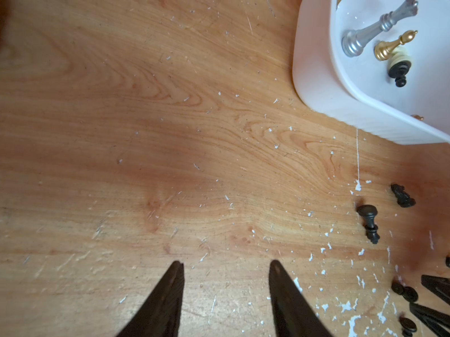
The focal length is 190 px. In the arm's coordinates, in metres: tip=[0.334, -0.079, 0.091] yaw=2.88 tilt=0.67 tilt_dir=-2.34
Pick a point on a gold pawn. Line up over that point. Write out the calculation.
Gold pawn: at (384, 48)
Spot straight below the gripper: (193, 233)
Offset right in the image ≈ 0.254 m
Offset up in the image ≈ 0.213 m
Image right, in the arm's axes = (cos(yaw), sin(yaw)) = (cos(2.88), sin(2.88)) = (-0.966, 0.259)
Image up, in the arm's axes = (-sin(yaw), cos(yaw)) = (-0.259, -0.966)
Move = offset right * image right + offset up * image up = 0.254 * (-0.966, 0.259) + 0.213 * (-0.259, -0.966) = (-0.301, -0.140) m
Goal = tip + move = (0.334, -0.079) + (-0.301, -0.140) = (0.033, -0.219) m
Distance to move = sqrt((-0.301)^2 + (-0.140)^2) = 0.332 m
Lined up to begin with (within 0.02 m)? 0.332 >= 0.02, so no
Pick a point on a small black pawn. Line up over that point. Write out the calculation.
Small black pawn: at (408, 293)
Spot straight below the gripper: (193, 233)
Offset right in the image ≈ 0.276 m
Offset up in the image ≈ -0.091 m
Image right, in the arm's axes = (cos(yaw), sin(yaw)) = (cos(2.88), sin(2.88)) = (-0.966, 0.259)
Image up, in the arm's axes = (-sin(yaw), cos(yaw)) = (-0.259, -0.966)
Move = offset right * image right + offset up * image up = 0.276 * (-0.966, 0.259) + (-0.091) * (-0.259, -0.966) = (-0.243, 0.159) m
Goal = tip + move = (0.334, -0.079) + (-0.243, 0.159) = (0.091, 0.080) m
Distance to move = sqrt((-0.243)^2 + 0.159^2) = 0.290 m
Lined up to begin with (within 0.02 m)? 0.290 >= 0.02, so no
